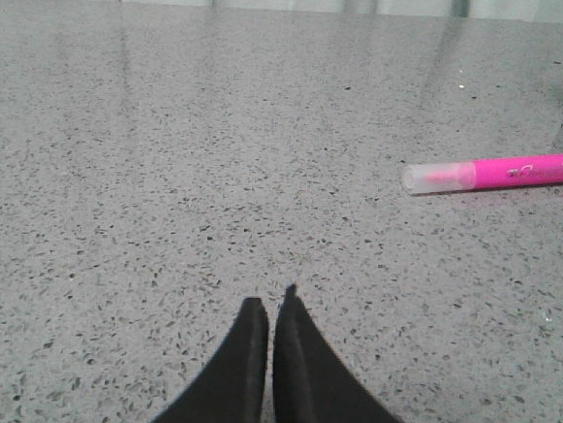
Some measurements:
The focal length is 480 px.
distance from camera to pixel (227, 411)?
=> Looks like 7.0 cm.
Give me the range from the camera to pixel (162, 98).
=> Depth: 33.9 cm.
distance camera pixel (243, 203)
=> Roughly 24.1 cm from the viewpoint.
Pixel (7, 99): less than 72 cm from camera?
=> Yes.
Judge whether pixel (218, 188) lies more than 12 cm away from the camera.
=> Yes.
